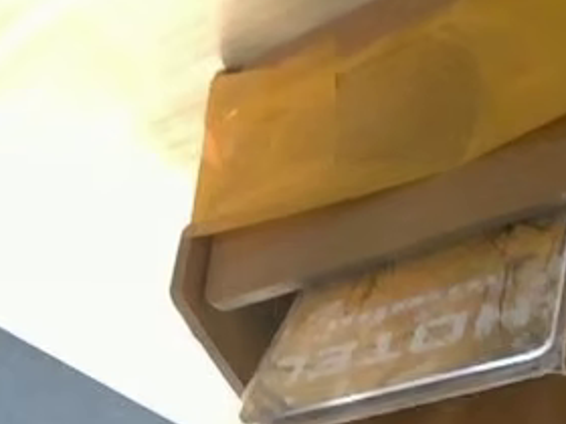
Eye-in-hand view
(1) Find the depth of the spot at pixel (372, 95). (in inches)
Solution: 7.3
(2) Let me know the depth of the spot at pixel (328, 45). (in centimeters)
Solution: 20.6
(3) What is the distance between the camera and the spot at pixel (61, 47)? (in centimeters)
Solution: 22.0
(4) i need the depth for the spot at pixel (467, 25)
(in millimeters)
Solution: 180
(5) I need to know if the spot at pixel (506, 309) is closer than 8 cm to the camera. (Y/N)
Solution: N
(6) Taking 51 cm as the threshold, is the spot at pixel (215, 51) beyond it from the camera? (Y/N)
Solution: N
